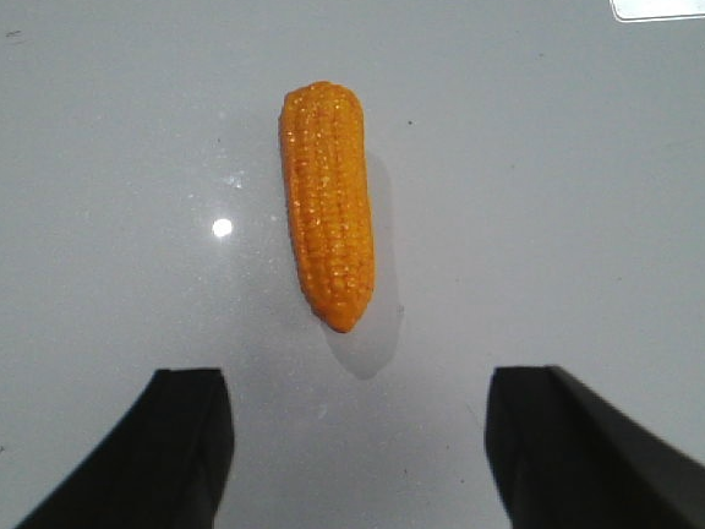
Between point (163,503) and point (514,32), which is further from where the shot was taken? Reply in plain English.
Of the pair point (514,32) and point (163,503), the one farther out is point (514,32).
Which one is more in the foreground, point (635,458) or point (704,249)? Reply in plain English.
Looking at point (635,458) and point (704,249), the camera sits closer to point (635,458).
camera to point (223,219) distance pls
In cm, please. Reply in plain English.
The estimated depth of point (223,219) from the camera is 32.9 cm.
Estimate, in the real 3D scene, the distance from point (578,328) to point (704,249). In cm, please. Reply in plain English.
The straight-line distance between point (578,328) and point (704,249) is 7.9 cm.
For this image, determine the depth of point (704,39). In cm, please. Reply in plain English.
Point (704,39) is at a depth of 36.4 cm.
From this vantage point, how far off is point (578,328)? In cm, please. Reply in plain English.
Looking through the camera, point (578,328) is about 29.1 cm away.
